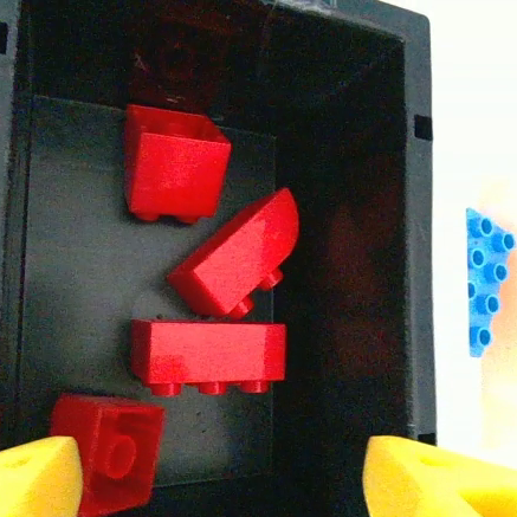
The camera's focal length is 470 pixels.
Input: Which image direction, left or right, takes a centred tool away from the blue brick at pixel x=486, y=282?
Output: Left
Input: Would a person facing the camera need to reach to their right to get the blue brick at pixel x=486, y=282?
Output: No
